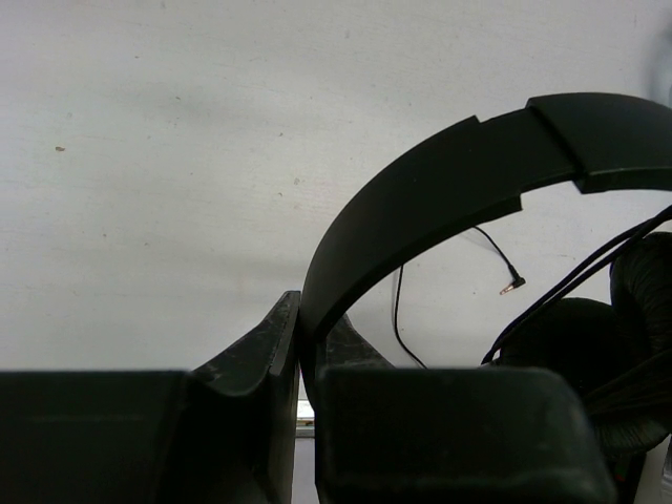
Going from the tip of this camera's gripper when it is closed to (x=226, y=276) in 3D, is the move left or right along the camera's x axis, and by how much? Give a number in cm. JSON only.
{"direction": "left", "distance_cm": 8.6}

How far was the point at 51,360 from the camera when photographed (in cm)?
34.0

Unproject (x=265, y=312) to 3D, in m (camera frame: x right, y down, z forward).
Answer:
(-0.058, 0.051, 0.378)

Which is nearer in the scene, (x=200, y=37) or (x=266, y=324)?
(x=266, y=324)

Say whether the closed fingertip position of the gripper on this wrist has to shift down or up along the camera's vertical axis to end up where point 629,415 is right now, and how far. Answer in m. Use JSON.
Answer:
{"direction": "down", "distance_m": 0.046}

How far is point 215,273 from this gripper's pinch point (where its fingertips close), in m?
0.24

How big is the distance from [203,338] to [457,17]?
0.41 metres

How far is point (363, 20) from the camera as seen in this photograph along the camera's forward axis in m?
0.40

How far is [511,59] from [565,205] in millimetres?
167

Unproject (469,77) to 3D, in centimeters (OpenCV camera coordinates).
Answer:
(14.6, -18.5, 42.3)

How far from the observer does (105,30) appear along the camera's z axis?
348mm

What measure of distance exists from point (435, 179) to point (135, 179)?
1.107ft

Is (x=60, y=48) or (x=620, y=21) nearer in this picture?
(x=60, y=48)

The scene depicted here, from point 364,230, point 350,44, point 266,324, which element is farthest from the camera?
point 350,44

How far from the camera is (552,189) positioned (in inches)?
17.47

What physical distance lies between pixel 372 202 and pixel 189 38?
35.6 cm

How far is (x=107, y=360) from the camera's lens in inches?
13.75

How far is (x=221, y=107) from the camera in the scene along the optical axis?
0.37 meters

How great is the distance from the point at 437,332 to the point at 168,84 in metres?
0.34

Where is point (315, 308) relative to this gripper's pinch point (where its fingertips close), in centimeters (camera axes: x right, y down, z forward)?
(0.2, -0.5, -5.4)

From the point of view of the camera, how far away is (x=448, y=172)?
7.6cm

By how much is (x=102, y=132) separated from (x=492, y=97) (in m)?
0.38

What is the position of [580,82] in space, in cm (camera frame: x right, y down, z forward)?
(27.9, -19.3, 45.2)

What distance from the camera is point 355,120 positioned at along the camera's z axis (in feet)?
1.30

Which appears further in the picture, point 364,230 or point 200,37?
point 200,37

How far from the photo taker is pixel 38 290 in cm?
33.8

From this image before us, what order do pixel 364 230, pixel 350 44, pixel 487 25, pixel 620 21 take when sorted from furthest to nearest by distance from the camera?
pixel 620 21 > pixel 487 25 > pixel 350 44 > pixel 364 230
